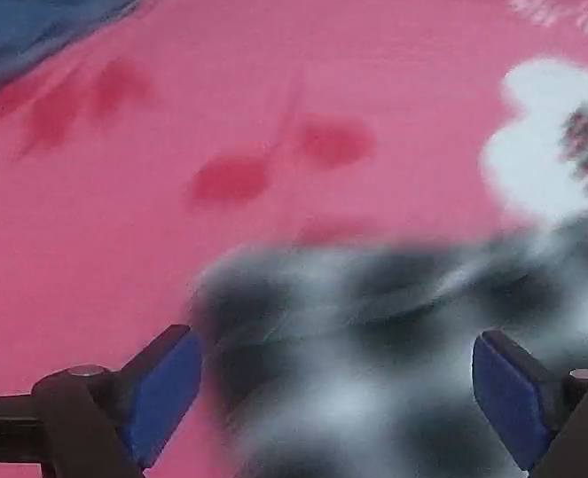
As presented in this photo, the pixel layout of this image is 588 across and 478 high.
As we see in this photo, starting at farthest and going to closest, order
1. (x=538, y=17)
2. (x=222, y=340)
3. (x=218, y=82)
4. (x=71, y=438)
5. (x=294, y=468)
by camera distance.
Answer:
(x=538, y=17), (x=218, y=82), (x=222, y=340), (x=294, y=468), (x=71, y=438)

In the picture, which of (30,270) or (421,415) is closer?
(421,415)

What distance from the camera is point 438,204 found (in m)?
0.382

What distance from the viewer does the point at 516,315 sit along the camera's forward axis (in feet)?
0.960

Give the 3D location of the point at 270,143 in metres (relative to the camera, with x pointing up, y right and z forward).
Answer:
(0.057, -0.014, 0.398)

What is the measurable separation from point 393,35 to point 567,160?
167 millimetres

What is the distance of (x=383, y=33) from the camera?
494 mm

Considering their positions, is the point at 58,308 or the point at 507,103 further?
the point at 507,103

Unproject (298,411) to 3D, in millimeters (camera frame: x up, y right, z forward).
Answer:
(-67, 1, 254)

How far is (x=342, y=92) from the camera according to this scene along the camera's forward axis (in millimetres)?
439

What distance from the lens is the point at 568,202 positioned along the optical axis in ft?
1.294

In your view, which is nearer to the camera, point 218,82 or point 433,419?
point 433,419

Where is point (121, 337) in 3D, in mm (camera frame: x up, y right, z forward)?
(-45, -78, 291)

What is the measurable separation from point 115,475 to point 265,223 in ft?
0.931

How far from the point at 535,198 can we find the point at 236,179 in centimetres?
18.4

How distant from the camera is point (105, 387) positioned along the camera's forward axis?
100mm

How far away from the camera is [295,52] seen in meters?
0.465

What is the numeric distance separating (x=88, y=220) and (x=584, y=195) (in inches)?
11.91

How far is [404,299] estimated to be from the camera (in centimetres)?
29.7

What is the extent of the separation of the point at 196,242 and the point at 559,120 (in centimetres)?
28.1

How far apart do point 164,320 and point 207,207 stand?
3.15 inches

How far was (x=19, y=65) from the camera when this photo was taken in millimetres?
409

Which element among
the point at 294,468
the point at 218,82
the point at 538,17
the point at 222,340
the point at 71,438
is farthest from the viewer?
the point at 538,17
